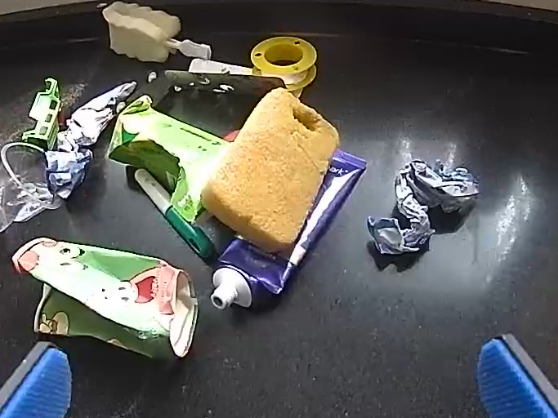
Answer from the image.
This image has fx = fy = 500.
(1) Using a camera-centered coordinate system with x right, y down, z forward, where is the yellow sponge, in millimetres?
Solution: (-9, -9, 307)
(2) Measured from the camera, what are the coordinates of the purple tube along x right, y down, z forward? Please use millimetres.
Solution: (-17, 45, 309)
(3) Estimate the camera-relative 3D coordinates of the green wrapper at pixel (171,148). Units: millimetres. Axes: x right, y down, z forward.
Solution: (-73, -39, 341)
